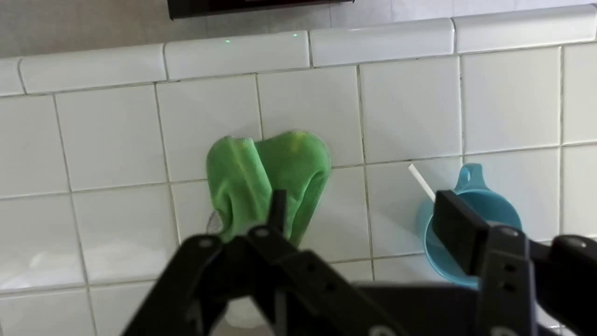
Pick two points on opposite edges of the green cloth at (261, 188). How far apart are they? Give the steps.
Physical span ≈ 12.7 cm
Opposite edges: (209, 188), (323, 188)
Span in the image = 323 - 209 = 114 px
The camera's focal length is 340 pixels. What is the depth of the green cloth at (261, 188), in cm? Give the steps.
Distance = focal length · physical span / span in the image = 340 · 12.7 / 114 = 37.9 cm
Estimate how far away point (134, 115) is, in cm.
37.7
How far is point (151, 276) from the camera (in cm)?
40.2
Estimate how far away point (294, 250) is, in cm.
10.8
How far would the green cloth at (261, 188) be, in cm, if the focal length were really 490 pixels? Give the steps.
Distance = focal length · physical span / span in the image = 490 · 12.7 / 114 = 54.6 cm
